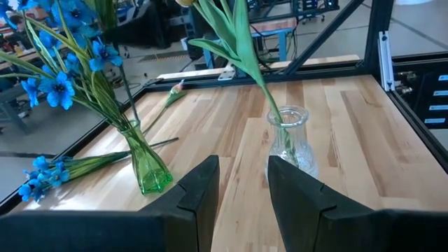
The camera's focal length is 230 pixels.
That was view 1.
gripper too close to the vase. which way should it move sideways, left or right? left
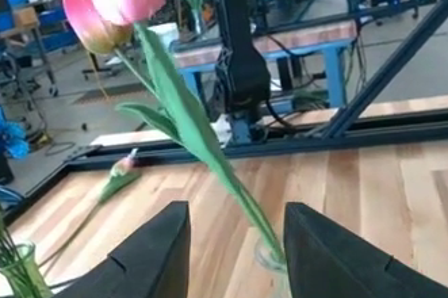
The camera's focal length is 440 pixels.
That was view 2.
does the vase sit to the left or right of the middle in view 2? left
